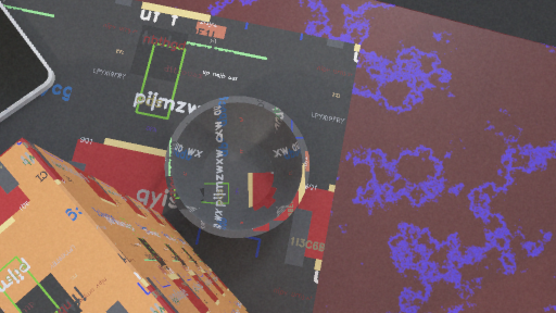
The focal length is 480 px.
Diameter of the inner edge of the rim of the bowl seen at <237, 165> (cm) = 8.5
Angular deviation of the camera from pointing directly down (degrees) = 13
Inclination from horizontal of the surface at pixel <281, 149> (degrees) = 55
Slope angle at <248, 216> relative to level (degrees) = 53
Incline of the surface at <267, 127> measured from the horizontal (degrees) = 59
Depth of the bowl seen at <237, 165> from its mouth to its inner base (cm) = 3.1
